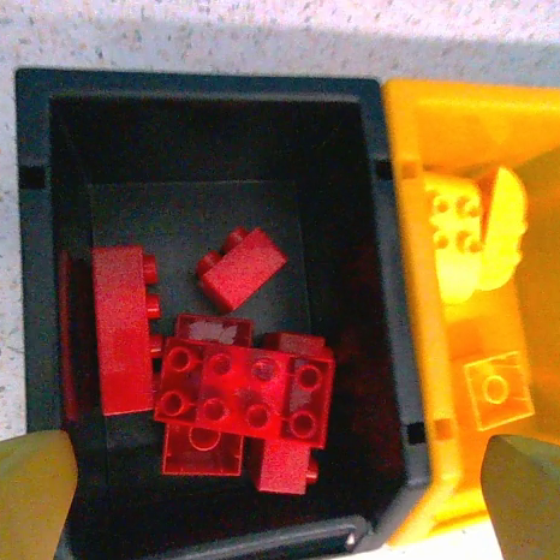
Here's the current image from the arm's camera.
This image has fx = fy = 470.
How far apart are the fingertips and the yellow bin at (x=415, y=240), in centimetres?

9.7 centimetres

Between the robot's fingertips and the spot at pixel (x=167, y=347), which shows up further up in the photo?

the spot at pixel (x=167, y=347)

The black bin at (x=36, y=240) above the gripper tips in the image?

yes

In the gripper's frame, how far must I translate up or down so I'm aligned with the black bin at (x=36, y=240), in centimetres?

up by 2.4 centimetres

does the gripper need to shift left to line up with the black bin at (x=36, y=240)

yes

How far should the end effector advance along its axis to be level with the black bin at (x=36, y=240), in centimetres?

5.6 centimetres

